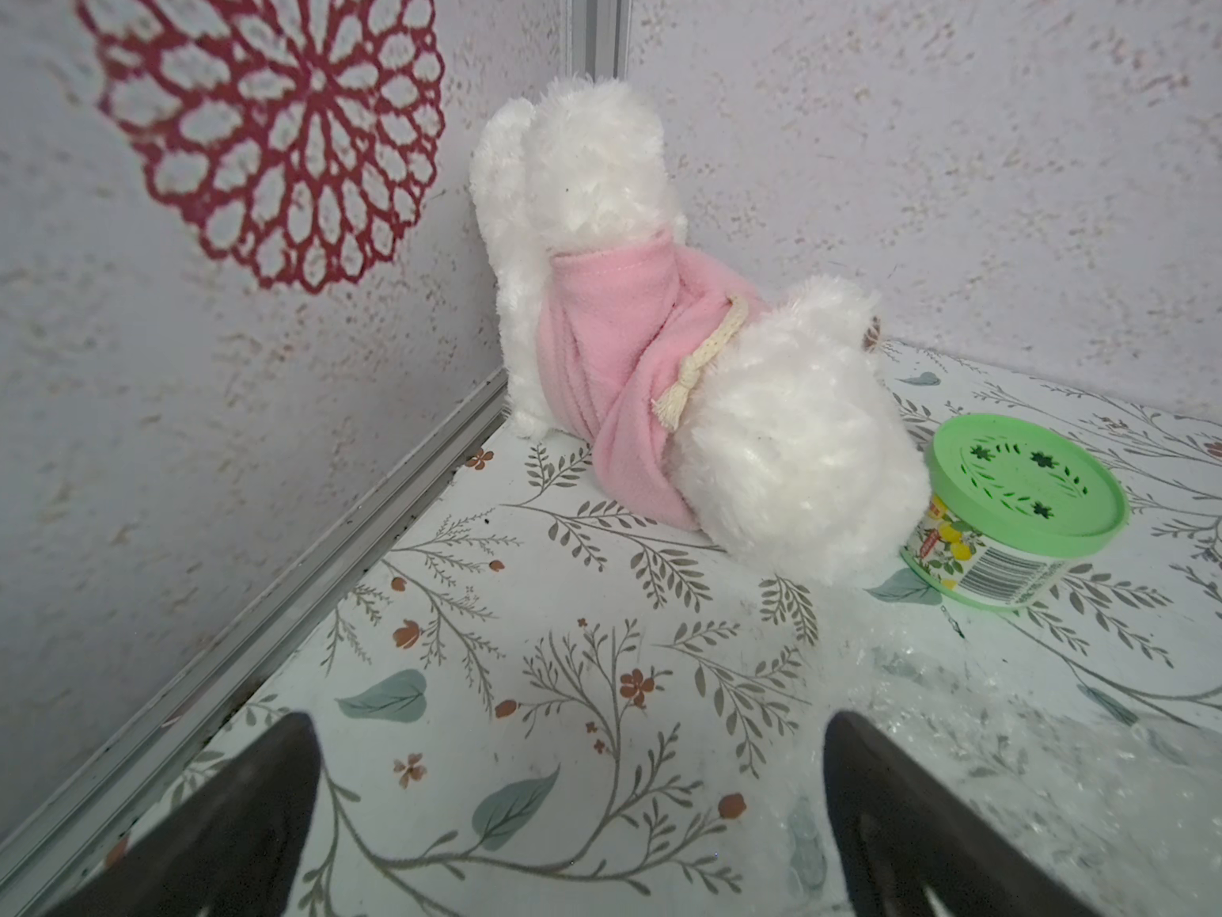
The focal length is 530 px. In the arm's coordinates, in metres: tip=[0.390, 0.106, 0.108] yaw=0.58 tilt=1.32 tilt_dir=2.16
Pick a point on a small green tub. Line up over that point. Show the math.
Small green tub: at (1015, 502)
Going straight down, the gripper lands at: (589, 882)
Offset right in the image ≈ 0.163 m
Offset up in the image ≈ 0.099 m
Image right, in the arm's axes = (cos(yaw), sin(yaw)) = (cos(0.58), sin(0.58)) = (0.836, 0.548)
Image up, in the arm's axes = (-sin(yaw), cos(yaw)) = (-0.548, 0.836)
Move = offset right × image right + offset up × image up = 0.163 × (0.836, 0.548) + 0.099 × (-0.548, 0.836) = (0.082, 0.172) m
New position = tip + move = (0.390, 0.106) + (0.082, 0.172) = (0.472, 0.278) m
Length of the move = √(0.082² + 0.172²) = 0.191 m
Lined up to begin with (within 0.02 m)? 0.191 ≥ 0.02, so no
